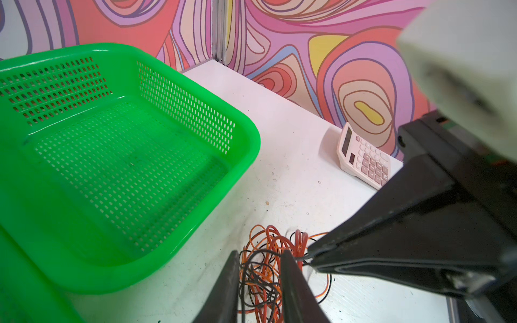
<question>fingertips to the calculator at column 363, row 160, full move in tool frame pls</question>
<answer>The TCP reaches the calculator at column 363, row 160 after a tool-frame translation of 24 cm right, 10 cm down and 31 cm forward.</answer>
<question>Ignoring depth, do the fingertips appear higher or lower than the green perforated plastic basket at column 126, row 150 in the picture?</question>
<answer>In the picture, the fingertips appear lower than the green perforated plastic basket at column 126, row 150.</answer>
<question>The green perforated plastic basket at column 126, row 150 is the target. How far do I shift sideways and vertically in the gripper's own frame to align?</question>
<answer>Move the gripper 24 cm left and 5 cm down.</answer>
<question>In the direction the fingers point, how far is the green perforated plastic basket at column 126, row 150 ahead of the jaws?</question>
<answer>Approximately 24 cm.</answer>
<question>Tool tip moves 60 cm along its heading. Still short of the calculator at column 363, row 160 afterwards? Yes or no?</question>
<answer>no</answer>
